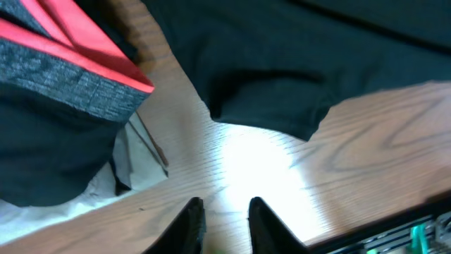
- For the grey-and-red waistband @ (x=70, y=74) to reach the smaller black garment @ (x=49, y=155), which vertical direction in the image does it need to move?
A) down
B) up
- A
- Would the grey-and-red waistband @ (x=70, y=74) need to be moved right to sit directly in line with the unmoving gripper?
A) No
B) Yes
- B
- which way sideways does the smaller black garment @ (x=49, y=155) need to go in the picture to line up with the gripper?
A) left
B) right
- B
